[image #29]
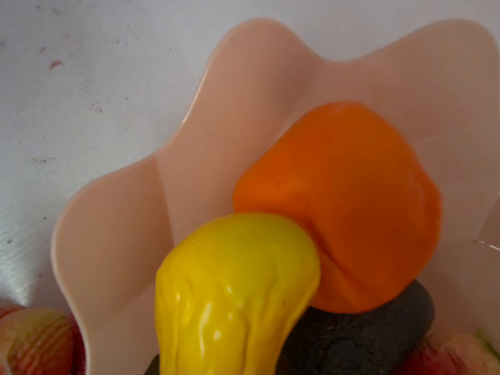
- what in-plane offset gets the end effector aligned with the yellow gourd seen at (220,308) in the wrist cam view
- 0.1 in to the right, 1.6 in up
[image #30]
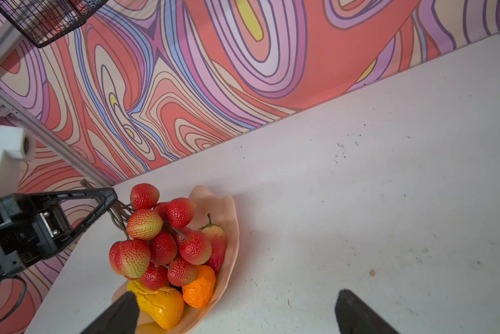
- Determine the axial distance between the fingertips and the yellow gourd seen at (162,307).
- 4.9 in
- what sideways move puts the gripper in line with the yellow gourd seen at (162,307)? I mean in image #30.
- 3.8 in to the left
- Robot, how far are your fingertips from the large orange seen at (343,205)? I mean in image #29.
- 2.7 in
